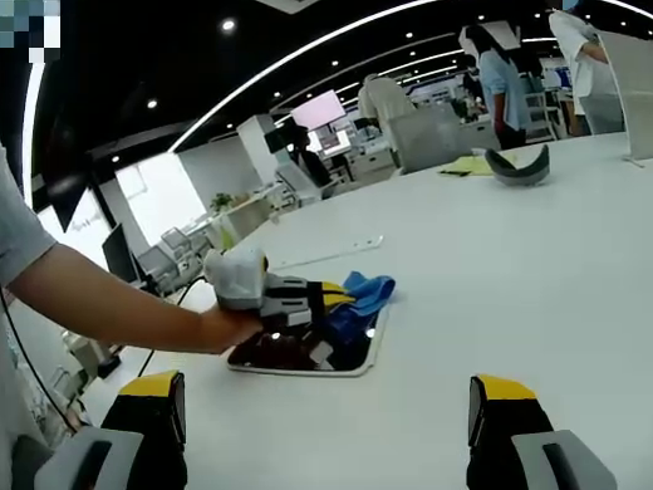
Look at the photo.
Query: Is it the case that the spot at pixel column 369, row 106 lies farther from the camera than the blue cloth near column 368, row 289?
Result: yes
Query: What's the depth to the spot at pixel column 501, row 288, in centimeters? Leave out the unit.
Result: 26.8
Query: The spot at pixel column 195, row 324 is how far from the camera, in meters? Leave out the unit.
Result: 0.293
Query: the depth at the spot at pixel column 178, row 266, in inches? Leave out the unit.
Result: 128.8
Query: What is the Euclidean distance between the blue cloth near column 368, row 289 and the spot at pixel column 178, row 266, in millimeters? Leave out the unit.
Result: 3609
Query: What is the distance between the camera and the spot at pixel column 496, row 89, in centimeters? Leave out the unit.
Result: 141.3
